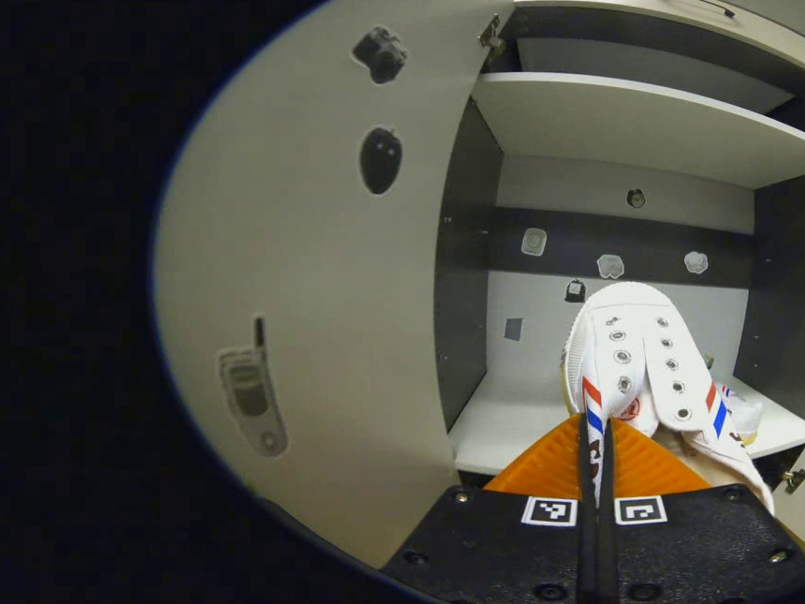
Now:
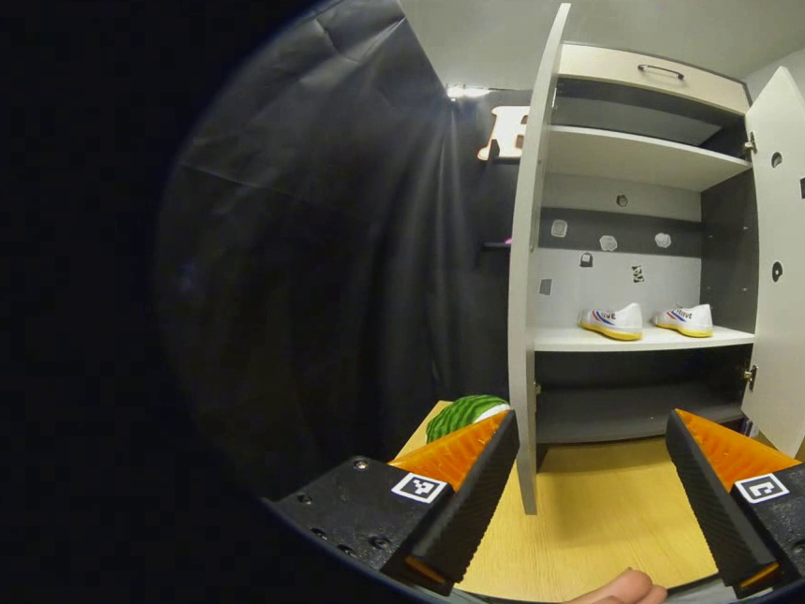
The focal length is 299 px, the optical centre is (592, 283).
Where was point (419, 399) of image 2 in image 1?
hidden
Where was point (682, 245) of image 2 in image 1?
[724, 271]
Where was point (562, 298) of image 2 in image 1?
[537, 345]
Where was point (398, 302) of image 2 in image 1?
hidden
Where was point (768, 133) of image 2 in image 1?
out of view
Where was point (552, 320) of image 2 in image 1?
[521, 378]
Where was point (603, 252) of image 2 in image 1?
[601, 280]
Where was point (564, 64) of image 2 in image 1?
out of view
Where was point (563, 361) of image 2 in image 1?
hidden
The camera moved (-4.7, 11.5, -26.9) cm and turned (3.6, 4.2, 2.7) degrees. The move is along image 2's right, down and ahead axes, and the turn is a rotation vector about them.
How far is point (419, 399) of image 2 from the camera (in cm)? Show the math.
Same point in image 1: hidden, so can't triangulate
Estimated depth: about 83.3 cm
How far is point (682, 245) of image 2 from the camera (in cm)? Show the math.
Same point in image 1: (724, 271)
Lens distortion: too large to triangulate
Estimated depth: about 78.9 cm
